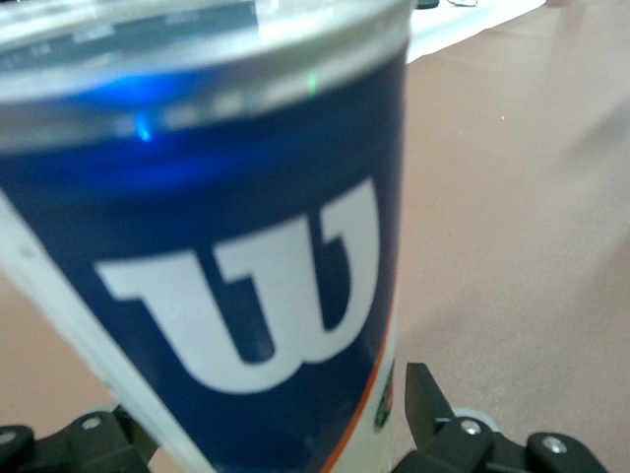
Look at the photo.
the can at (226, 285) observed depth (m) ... 0.113
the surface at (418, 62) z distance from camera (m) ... 0.653
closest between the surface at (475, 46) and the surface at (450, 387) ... surface at (450, 387)
